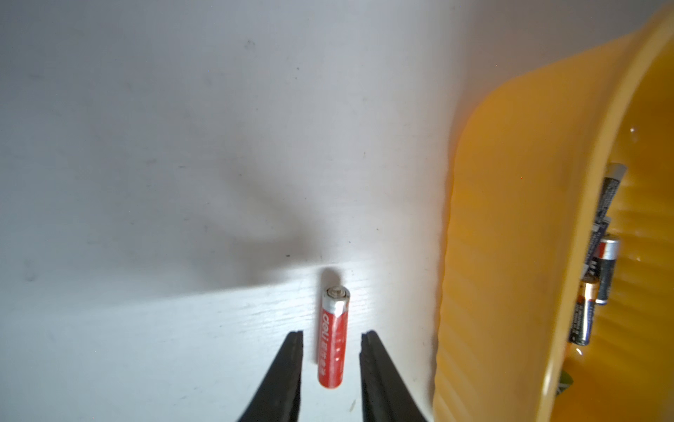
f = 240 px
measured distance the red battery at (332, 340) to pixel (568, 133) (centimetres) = 11.4
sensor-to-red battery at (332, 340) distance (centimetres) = 11.3
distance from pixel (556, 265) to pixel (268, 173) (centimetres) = 10.4
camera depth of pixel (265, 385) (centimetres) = 6.7
